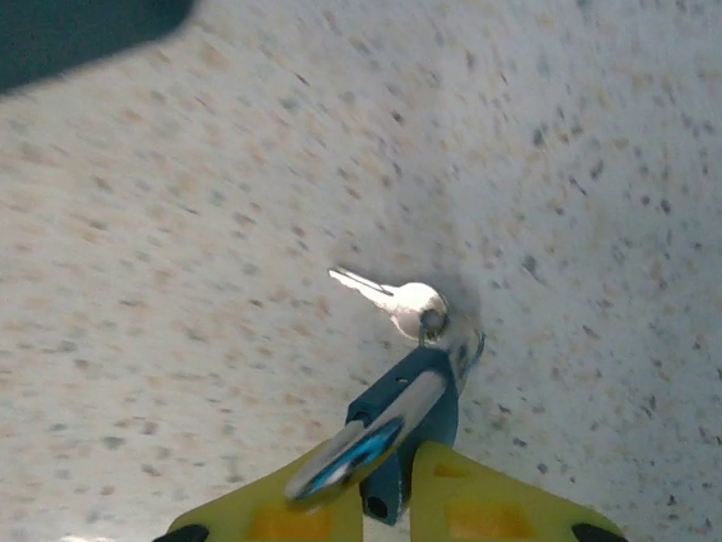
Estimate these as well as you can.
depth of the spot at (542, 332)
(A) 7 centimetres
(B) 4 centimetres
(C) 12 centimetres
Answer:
C
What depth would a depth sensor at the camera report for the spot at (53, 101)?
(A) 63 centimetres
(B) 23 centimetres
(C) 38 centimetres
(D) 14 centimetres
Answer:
D
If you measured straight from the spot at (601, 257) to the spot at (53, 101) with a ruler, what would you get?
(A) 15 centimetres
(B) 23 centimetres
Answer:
A
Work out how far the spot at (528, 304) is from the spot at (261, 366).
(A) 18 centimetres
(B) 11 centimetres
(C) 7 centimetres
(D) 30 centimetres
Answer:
C
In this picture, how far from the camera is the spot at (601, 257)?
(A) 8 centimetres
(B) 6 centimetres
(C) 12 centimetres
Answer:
C
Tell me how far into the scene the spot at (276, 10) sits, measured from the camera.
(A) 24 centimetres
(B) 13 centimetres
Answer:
B
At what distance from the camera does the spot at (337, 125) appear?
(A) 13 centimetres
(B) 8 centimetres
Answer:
A
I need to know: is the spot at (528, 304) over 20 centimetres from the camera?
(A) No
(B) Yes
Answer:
A
